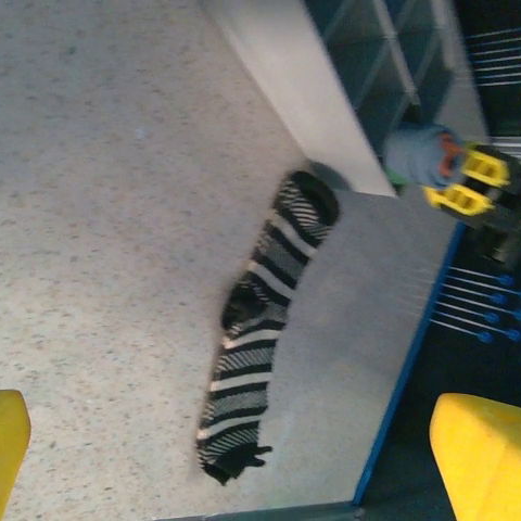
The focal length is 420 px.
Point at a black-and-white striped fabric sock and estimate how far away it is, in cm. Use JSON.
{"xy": [257, 331], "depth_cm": 40.5}
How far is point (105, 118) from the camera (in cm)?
26.8
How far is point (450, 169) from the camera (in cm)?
34.1
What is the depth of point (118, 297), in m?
0.30
